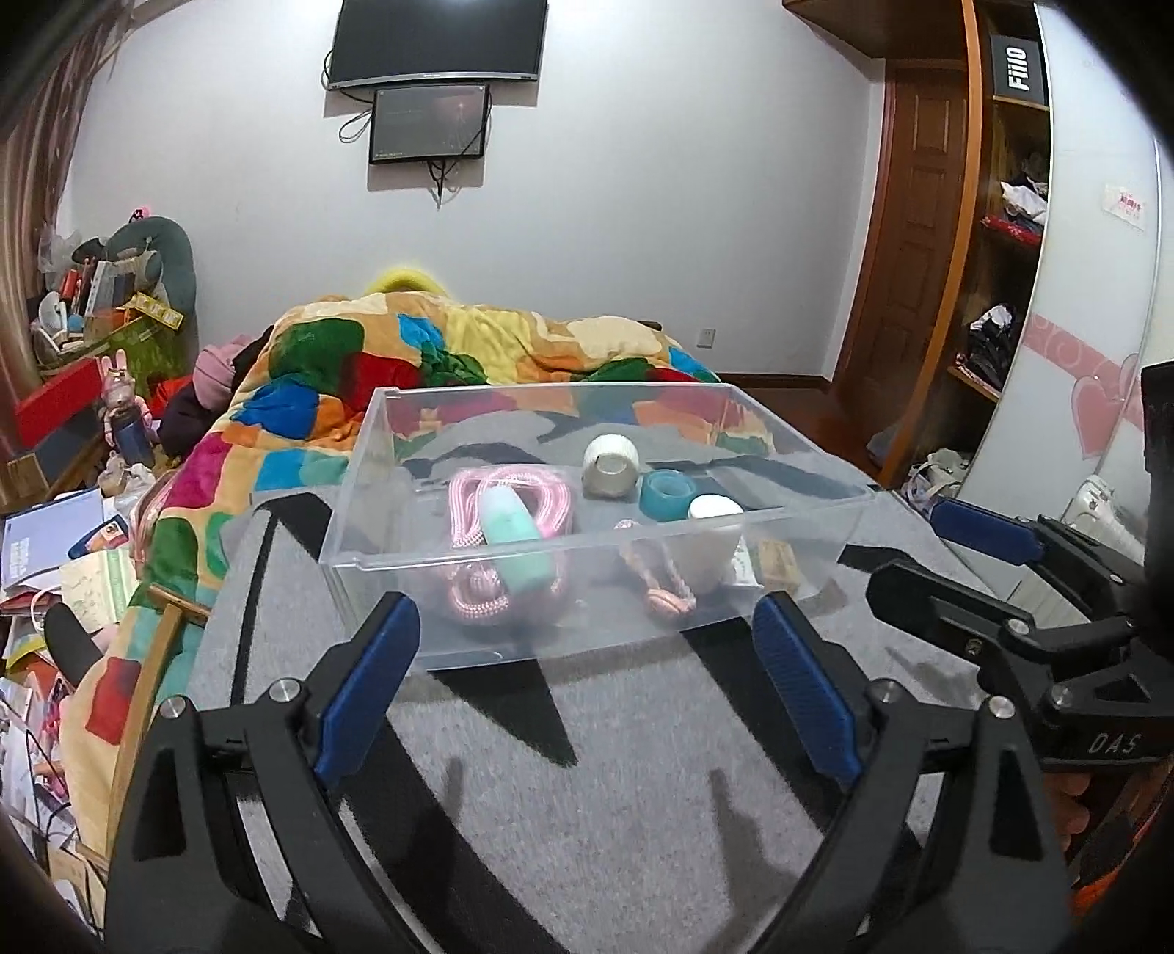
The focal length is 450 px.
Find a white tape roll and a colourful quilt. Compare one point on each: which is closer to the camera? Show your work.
White tape roll: pixel (609, 461), depth: about 29.5 cm
Colourful quilt: pixel (287, 432), depth: about 51.2 cm
Compare the depths: 29.5 < 51.2
Answer: white tape roll
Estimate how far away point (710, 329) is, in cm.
197.6
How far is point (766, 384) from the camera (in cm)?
223.9
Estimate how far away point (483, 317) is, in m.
0.820
